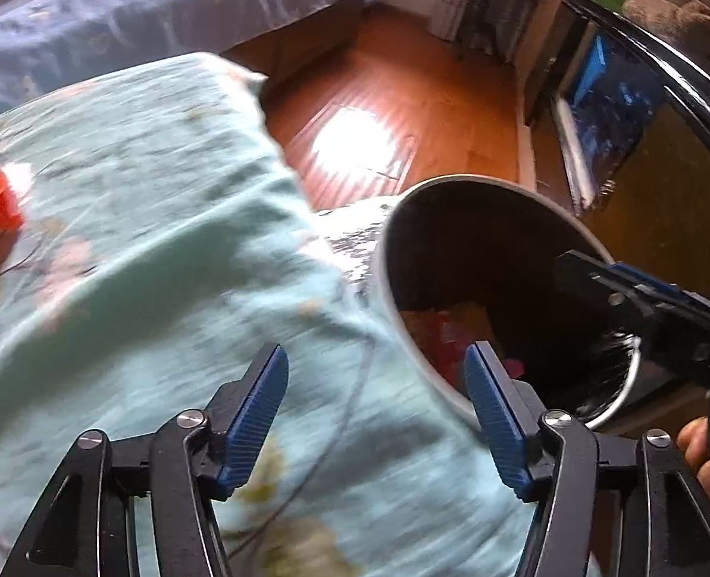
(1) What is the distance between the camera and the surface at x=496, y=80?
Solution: Depth: 1.591 metres.
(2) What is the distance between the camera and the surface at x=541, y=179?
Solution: Depth: 0.810 metres.
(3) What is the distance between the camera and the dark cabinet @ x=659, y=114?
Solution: Depth: 0.322 metres.
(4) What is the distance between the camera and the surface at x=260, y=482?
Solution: Depth: 0.113 metres.
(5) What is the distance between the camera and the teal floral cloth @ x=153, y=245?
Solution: Depth: 0.151 metres.
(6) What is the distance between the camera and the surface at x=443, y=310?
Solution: Depth: 0.362 metres.
